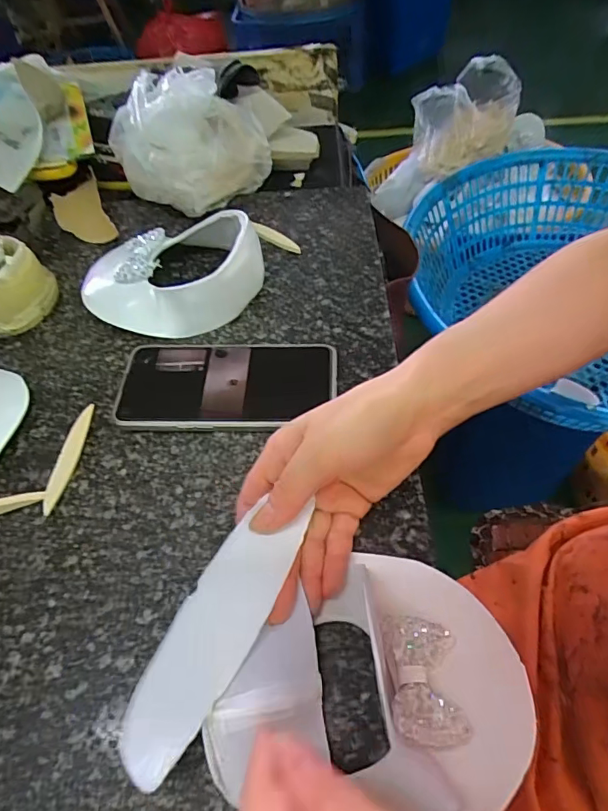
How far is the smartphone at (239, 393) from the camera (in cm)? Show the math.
Edges: (120, 388), (336, 388)
Actual size parallel to the image plane: about 16.3 cm
Size in the image = 336 - 120 = 216 px
Focal length: about 500 px
Depth = focal length * actual size / size in the image = 500 * 16.3 / 216 = 37.7 cm
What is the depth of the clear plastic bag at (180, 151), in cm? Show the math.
Edges: (108, 144), (269, 144)
Actual size parallel to the image plane: about 16.9 cm
Size in the image = 269 - 108 = 161 px
Depth = focal length * actual size / size in the image = 500 * 16.9 / 161 = 52.5 cm
